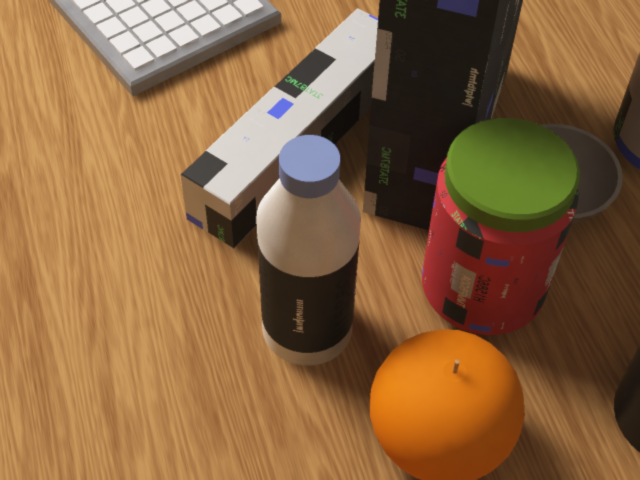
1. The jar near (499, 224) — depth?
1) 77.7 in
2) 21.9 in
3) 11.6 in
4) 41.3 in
2
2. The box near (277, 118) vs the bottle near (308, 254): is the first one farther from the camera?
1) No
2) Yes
2
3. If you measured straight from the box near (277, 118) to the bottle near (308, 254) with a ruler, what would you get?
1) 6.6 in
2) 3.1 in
1
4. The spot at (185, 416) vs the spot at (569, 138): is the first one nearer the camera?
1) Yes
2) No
1
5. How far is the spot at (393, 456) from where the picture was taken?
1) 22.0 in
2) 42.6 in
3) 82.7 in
1
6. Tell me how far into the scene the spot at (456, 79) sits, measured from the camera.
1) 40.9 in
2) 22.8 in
2
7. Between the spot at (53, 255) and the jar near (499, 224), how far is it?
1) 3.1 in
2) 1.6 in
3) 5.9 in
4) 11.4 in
4
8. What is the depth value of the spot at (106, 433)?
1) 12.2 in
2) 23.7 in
2
